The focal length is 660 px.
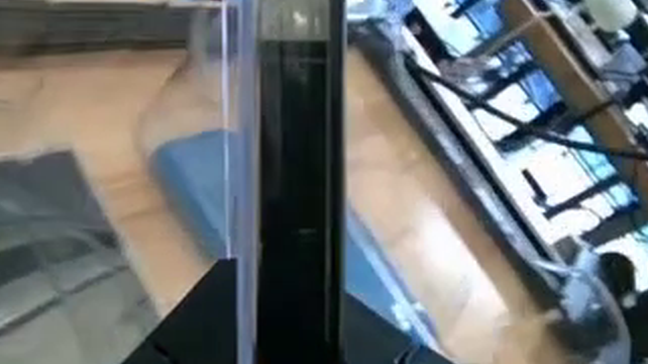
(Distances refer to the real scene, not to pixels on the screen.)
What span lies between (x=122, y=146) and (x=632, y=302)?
52.0cm

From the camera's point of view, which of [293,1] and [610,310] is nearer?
[293,1]

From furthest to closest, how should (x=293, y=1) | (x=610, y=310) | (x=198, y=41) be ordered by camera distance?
(x=610, y=310) > (x=198, y=41) > (x=293, y=1)

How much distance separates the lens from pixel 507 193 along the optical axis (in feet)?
2.340

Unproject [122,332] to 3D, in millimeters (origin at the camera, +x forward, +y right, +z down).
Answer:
(264, -84, 63)

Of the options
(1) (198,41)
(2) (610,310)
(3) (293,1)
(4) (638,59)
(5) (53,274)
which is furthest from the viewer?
(4) (638,59)

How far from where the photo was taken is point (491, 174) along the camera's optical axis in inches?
27.75

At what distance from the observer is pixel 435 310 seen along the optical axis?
0.496 m

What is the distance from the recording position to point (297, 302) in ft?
0.225

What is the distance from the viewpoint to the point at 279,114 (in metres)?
0.068

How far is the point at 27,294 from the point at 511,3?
6.023ft

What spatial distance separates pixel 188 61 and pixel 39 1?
13.6 cm

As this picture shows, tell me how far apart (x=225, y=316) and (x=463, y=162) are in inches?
23.94

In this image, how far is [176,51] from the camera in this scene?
0.426 metres

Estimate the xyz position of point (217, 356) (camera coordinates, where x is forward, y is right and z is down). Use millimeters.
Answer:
(70, -12, 19)

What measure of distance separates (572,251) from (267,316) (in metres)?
0.745

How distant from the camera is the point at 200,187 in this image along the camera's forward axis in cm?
34.9

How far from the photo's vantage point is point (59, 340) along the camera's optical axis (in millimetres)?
239

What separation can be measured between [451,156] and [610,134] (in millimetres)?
1267

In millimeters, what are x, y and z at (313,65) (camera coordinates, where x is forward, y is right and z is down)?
(68, -1, -12)

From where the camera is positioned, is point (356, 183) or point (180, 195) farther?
point (356, 183)

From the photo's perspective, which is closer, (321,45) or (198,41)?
(321,45)

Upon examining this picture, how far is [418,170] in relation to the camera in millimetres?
626
